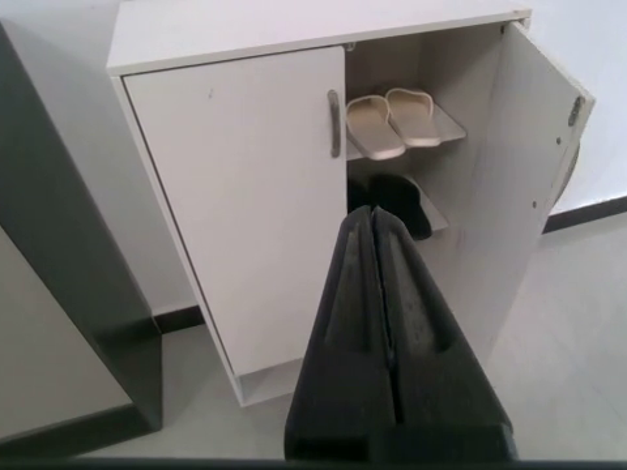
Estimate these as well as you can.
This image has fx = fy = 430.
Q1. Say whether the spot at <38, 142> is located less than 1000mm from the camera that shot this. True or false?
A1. true

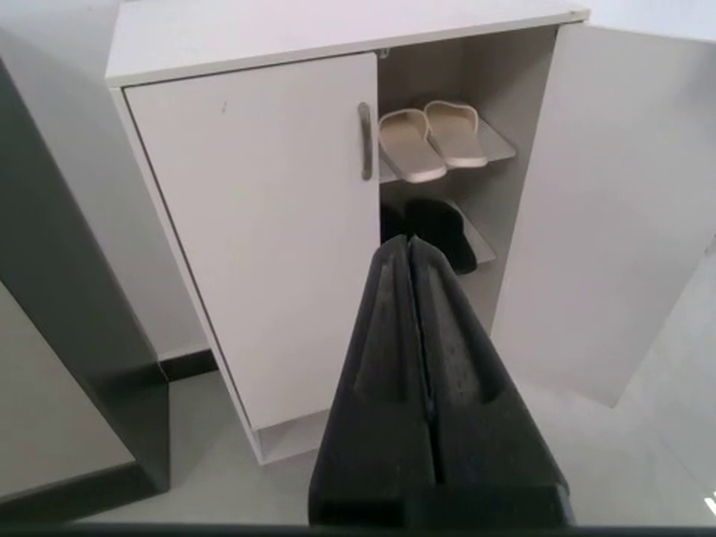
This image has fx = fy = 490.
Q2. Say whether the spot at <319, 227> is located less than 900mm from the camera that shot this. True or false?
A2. true

